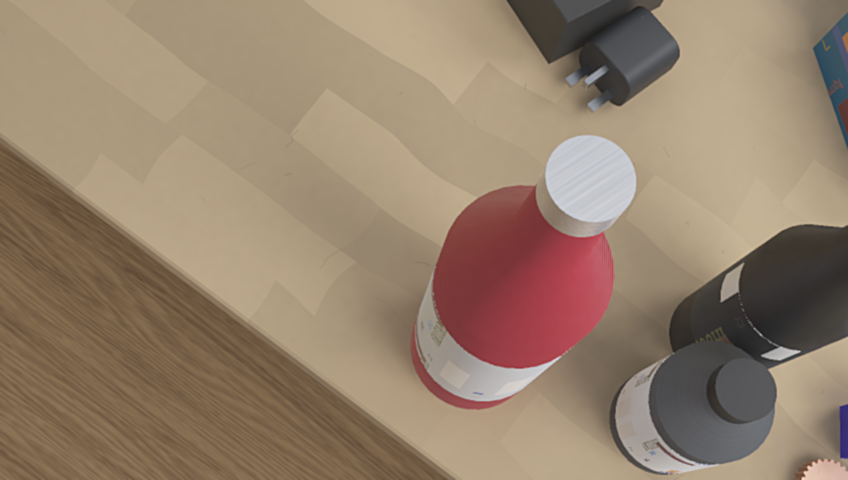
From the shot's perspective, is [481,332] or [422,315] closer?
[481,332]

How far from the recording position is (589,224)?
0.34 m

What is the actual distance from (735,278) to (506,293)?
0.588ft

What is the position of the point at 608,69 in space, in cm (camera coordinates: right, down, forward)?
(11.6, -10.7, 65.1)

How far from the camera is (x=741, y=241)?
65.9cm

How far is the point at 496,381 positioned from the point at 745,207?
250 mm

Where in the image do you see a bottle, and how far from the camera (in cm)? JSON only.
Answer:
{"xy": [522, 277], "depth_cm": 40.0}

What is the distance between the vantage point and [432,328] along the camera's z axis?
1.655 feet

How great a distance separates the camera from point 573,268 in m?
0.39

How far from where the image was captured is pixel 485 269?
41.4cm

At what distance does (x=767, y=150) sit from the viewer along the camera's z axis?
678mm

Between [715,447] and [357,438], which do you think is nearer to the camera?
[715,447]

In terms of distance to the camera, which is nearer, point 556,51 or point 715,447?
point 715,447

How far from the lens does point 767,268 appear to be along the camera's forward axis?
0.50m

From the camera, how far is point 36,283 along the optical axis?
130.7cm

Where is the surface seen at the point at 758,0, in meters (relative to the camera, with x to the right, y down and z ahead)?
(0.229, -0.164, 0.709)

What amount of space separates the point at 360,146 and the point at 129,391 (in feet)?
2.44

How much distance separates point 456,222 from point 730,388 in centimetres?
15.9
